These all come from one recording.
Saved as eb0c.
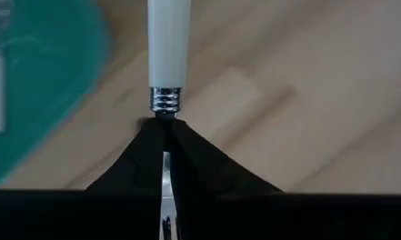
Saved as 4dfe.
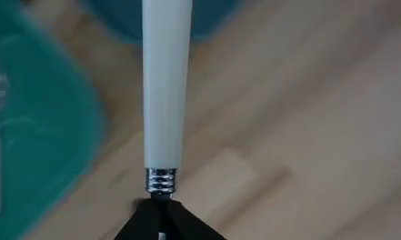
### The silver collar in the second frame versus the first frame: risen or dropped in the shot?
dropped

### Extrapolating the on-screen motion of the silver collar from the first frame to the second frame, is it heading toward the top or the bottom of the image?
the bottom

